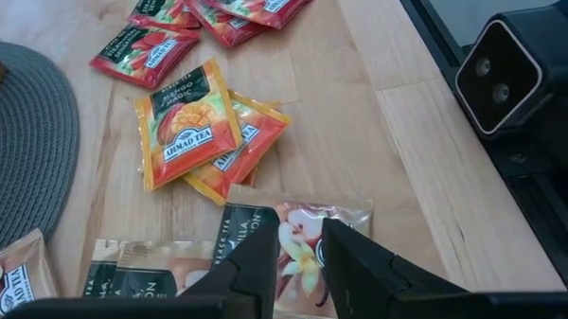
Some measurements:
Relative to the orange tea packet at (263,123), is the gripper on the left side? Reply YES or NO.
NO
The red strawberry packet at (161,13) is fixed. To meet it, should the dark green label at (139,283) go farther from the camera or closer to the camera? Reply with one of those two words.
farther
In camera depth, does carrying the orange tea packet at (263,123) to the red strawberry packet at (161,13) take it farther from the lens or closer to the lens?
farther
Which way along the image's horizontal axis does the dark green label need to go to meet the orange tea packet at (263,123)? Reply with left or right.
right
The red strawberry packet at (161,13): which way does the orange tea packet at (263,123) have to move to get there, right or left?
left
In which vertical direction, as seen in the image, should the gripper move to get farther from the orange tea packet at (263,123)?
down
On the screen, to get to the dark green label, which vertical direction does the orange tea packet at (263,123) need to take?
down
